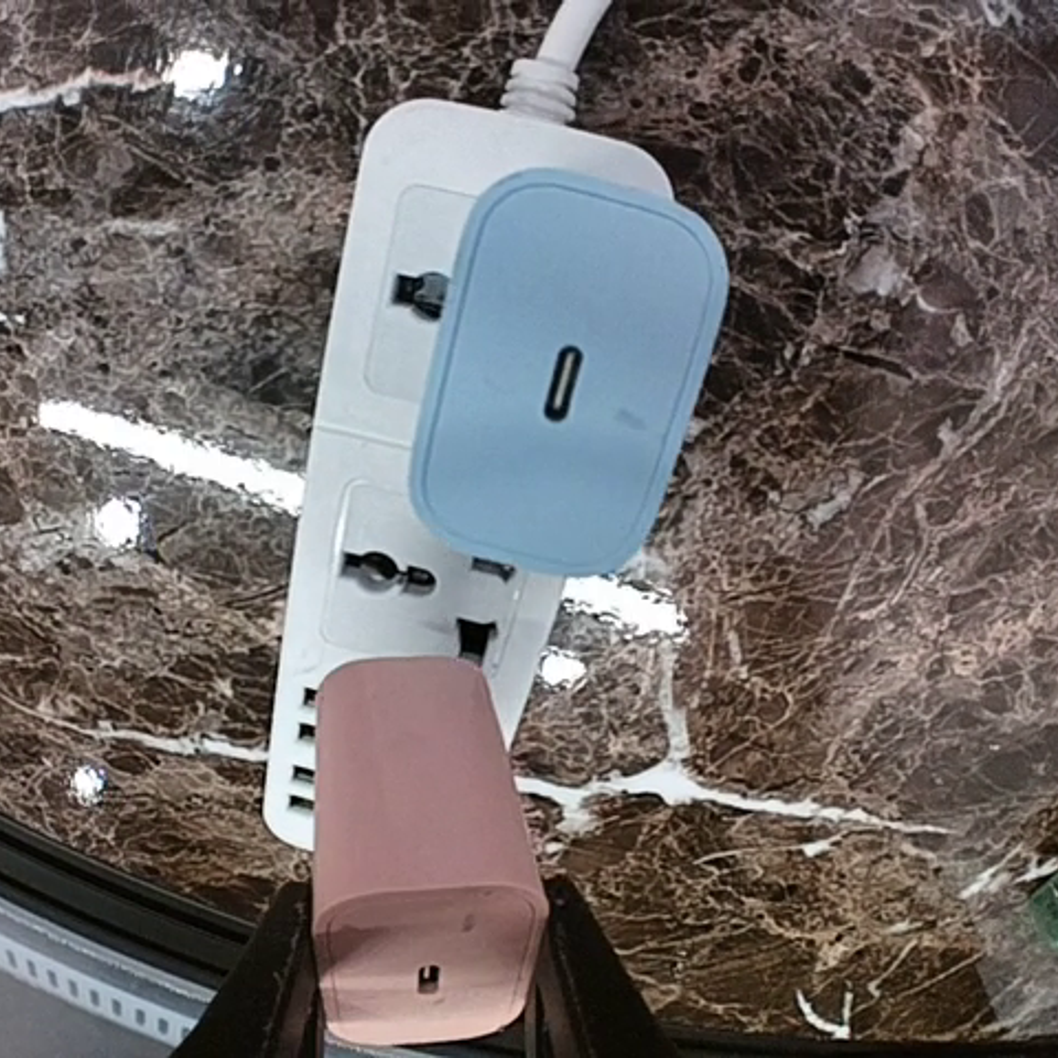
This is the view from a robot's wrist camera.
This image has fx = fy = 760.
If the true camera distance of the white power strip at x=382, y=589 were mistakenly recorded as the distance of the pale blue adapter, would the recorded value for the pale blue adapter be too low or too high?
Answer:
too high
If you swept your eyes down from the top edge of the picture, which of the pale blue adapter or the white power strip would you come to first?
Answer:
the pale blue adapter
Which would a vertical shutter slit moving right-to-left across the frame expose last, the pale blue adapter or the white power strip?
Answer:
the white power strip
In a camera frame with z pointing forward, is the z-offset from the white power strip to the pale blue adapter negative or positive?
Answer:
negative
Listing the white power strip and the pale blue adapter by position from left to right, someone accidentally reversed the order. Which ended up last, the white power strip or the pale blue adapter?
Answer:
the white power strip
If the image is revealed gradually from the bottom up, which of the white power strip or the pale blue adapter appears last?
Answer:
the pale blue adapter
